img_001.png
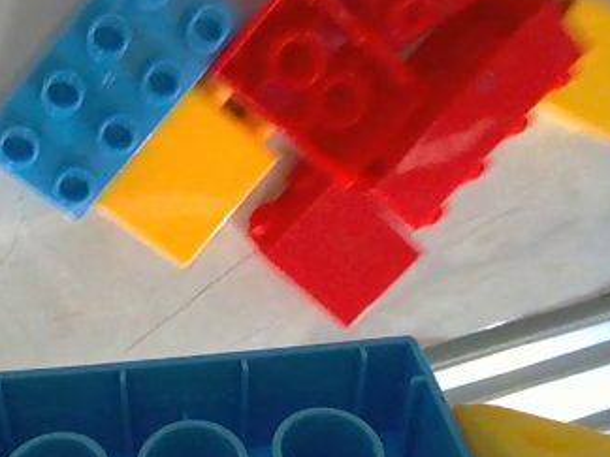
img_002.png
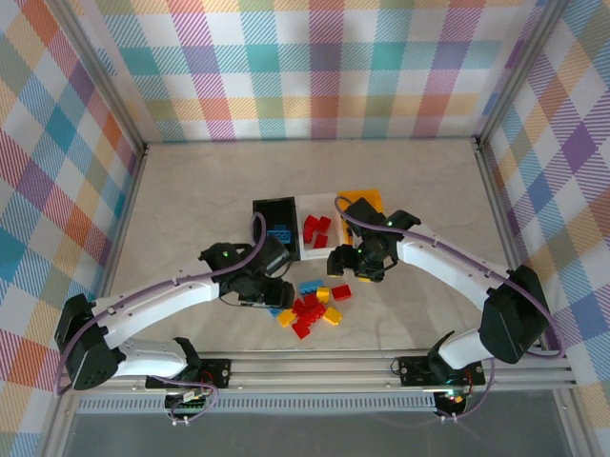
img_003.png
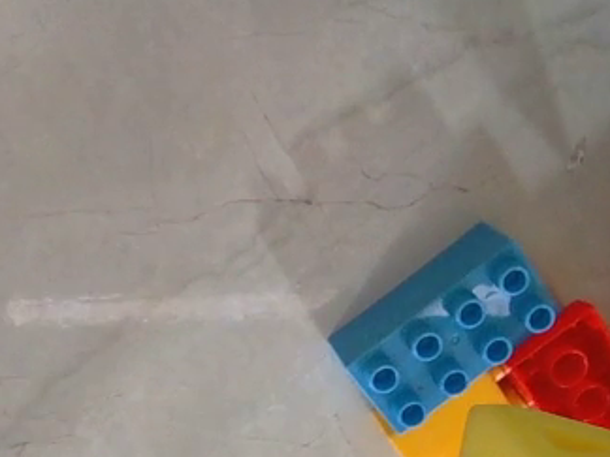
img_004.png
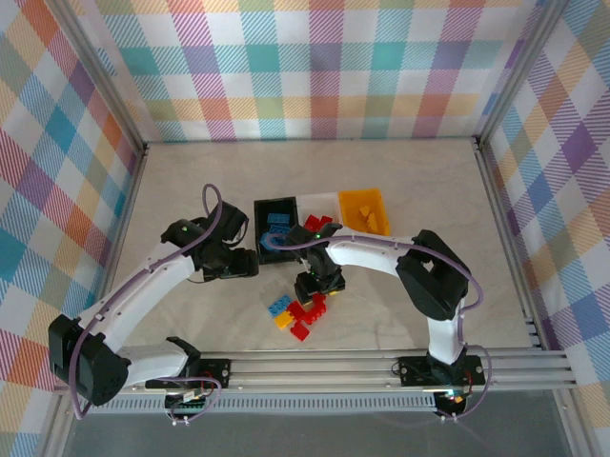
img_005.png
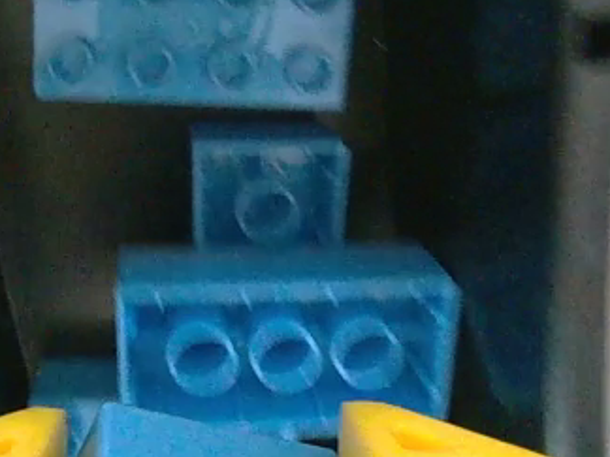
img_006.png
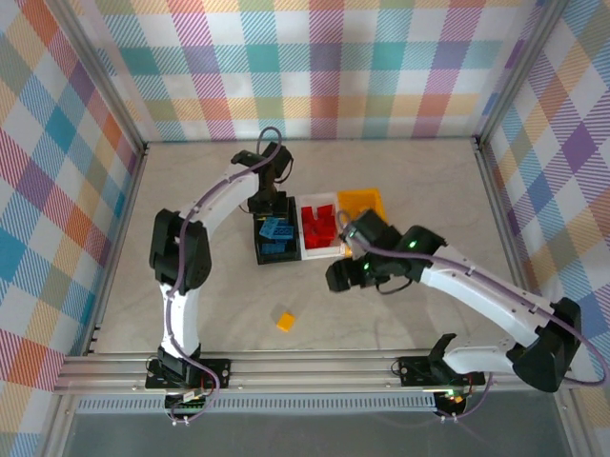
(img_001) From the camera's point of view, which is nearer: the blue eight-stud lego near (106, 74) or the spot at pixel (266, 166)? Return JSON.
{"value": "blue eight-stud lego near (106, 74)"}

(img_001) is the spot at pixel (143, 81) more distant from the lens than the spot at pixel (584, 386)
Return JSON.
{"value": false}

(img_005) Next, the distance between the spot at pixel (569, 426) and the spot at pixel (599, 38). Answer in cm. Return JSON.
{"value_cm": 6.0}

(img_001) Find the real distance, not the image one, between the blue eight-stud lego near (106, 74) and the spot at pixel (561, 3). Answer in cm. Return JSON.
{"value_cm": 12.6}

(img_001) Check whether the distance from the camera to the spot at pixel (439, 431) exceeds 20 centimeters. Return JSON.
{"value": false}

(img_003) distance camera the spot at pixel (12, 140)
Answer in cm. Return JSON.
{"value_cm": 20.0}

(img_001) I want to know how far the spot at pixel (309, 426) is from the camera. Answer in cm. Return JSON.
{"value_cm": 9.3}

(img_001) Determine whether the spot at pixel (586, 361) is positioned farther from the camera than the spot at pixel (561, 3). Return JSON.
{"value": true}

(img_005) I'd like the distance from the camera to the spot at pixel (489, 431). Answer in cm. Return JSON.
{"value_cm": 14.8}

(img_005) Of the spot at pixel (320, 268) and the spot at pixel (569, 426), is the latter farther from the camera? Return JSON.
{"value": false}

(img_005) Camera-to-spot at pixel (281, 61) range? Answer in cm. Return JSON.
{"value_cm": 14.7}

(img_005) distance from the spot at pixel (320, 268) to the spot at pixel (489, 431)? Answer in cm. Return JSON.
{"value_cm": 4.3}

